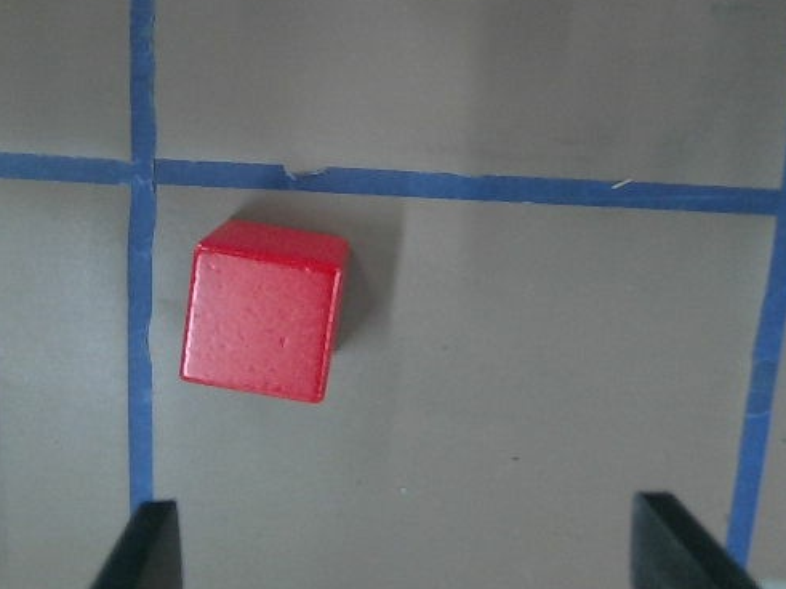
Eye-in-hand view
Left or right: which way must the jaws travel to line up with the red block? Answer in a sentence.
The side of the gripper that the red block is on is the left.
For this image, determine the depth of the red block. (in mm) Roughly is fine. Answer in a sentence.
Relative to the camera, the red block sits at a depth of 233 millimeters.
